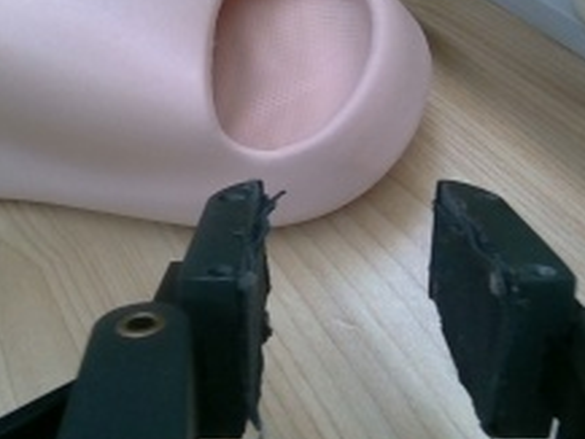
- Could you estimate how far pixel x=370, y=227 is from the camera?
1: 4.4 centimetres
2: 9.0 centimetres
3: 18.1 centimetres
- 3
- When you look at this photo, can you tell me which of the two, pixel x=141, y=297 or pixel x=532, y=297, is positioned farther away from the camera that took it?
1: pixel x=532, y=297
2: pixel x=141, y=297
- 2
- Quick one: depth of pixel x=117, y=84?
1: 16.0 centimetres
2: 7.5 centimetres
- 1
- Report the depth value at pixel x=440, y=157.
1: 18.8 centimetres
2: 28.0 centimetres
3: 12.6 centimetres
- 1
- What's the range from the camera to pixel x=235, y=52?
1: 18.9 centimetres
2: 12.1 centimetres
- 1
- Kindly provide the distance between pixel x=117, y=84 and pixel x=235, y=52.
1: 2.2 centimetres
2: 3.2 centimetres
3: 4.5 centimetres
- 3
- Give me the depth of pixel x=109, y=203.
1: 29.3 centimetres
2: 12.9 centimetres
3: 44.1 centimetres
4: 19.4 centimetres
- 4
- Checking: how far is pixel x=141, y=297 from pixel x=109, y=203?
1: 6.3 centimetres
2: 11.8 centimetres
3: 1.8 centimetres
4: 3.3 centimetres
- 4
